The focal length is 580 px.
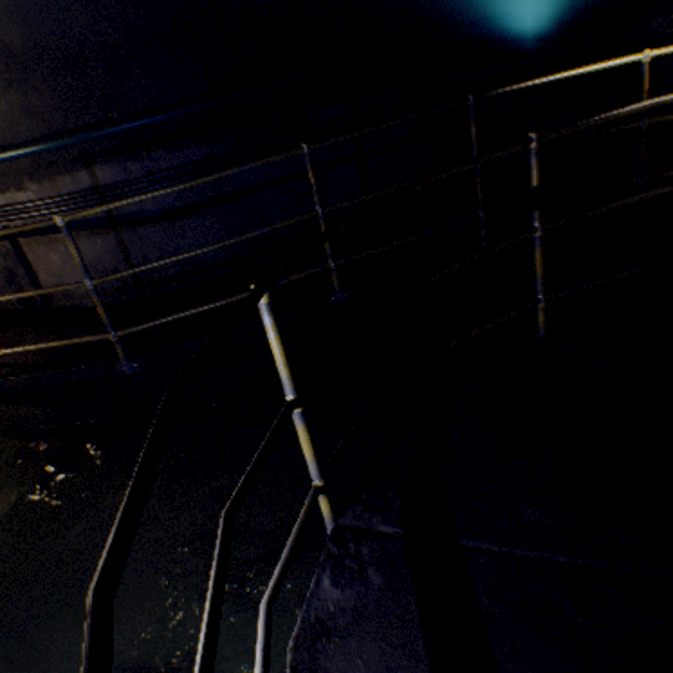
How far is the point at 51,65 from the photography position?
482 centimetres

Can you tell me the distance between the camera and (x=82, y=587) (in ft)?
13.0

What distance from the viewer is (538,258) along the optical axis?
3.47 m

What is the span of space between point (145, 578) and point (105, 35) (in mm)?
4261

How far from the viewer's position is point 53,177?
537 cm

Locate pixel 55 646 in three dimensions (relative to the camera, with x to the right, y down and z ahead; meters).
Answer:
(-1.81, 1.99, 3.58)

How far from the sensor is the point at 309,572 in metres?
3.55

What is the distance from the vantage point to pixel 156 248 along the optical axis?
18.7 ft

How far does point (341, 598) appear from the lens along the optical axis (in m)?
2.32

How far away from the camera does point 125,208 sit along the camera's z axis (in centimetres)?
550

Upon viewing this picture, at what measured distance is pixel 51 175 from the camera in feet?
17.6

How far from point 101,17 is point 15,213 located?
2113 millimetres

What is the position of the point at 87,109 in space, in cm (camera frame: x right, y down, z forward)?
(-220, -198, 503)

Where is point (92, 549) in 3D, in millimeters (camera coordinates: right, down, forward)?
(-1859, 1621, 4276)

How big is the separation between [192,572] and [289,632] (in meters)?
0.84
